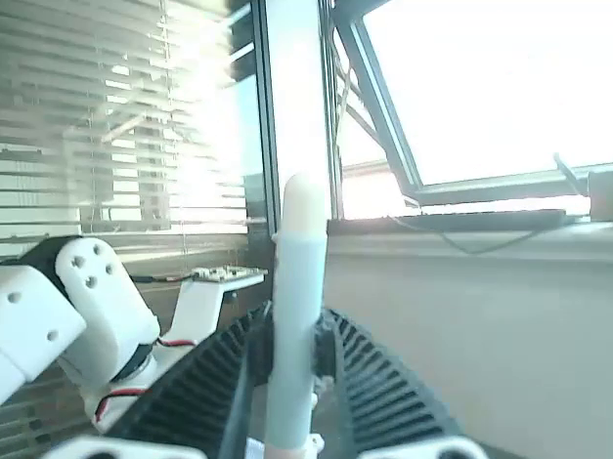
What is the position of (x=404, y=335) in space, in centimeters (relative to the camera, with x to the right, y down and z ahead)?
(14.4, 15.7, 64.6)

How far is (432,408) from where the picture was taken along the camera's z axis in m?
0.09

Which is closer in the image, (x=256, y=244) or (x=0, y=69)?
(x=0, y=69)

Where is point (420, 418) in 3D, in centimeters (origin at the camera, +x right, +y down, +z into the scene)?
(2.2, 3.6, 8.4)

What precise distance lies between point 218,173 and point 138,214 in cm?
16.2

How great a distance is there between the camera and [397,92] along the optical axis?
2.834 feet

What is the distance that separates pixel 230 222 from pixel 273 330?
0.71m

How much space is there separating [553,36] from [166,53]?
0.61 m

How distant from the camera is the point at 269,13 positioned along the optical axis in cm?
84.6

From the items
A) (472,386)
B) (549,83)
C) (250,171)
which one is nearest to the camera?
(472,386)

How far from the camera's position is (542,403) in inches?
19.45

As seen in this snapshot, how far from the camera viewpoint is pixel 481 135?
2.452 feet

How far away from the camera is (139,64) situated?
2.384 ft

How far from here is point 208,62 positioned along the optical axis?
0.80 meters

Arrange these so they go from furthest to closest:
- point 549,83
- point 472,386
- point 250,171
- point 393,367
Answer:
point 250,171, point 549,83, point 472,386, point 393,367

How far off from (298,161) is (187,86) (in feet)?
0.81

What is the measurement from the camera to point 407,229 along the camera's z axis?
0.61 meters

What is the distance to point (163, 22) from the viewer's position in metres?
0.75

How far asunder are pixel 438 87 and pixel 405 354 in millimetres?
475

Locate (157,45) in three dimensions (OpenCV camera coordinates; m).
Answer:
(-0.247, -0.307, 0.746)

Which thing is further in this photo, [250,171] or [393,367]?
[250,171]

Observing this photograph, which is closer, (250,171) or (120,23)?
(120,23)

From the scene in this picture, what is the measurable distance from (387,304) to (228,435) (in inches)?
23.86
